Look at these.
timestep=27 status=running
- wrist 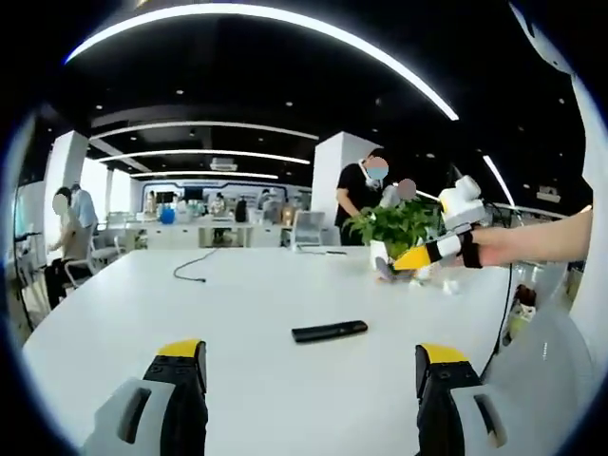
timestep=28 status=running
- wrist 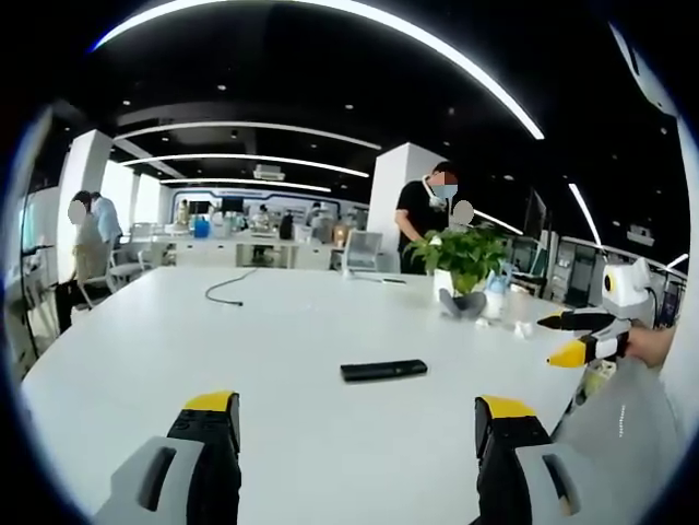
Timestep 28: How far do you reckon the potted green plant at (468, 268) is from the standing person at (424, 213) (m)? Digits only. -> 1.058
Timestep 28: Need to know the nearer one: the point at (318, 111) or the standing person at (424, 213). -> standing person at (424, 213)
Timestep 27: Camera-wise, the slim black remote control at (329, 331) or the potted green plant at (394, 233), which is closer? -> slim black remote control
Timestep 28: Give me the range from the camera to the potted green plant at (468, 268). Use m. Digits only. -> 0.734
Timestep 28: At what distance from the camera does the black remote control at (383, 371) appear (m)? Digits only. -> 0.346
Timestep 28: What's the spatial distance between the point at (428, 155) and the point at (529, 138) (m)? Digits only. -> 1.606
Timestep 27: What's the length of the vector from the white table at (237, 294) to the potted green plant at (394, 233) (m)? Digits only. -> 0.607
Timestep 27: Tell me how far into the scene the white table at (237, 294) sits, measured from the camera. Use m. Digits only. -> 0.491
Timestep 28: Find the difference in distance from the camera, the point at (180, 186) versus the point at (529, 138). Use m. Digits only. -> 2.170
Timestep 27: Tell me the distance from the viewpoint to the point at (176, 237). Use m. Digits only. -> 2.102
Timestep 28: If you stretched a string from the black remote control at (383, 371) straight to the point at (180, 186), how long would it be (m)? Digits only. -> 6.334
